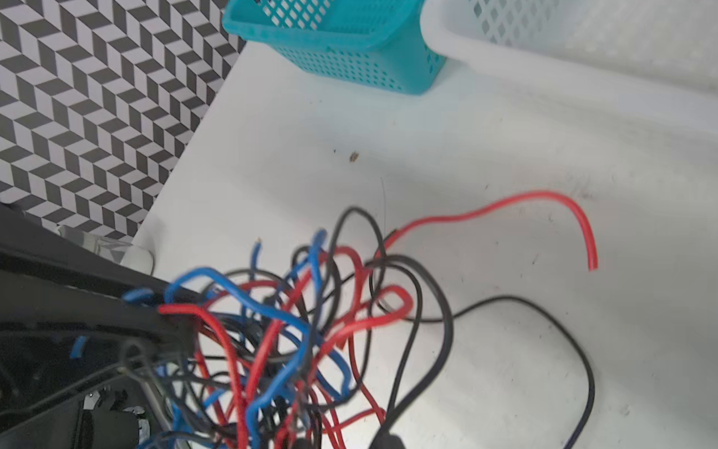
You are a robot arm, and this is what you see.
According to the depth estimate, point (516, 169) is 310mm from the camera.
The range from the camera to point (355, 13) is 497mm.
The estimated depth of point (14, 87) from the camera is 456mm.
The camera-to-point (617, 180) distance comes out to 267mm.
